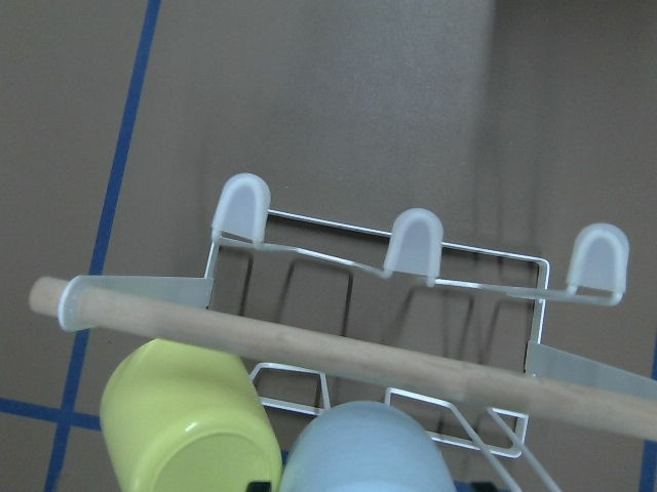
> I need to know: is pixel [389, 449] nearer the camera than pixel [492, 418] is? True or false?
true
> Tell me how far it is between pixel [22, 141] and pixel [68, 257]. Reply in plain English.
Best guess: 9.6 cm.
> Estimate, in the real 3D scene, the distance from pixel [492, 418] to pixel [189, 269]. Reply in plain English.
Around 23.4 cm, point to point.
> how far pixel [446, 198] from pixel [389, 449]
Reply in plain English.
Straight line: 22.6 cm.
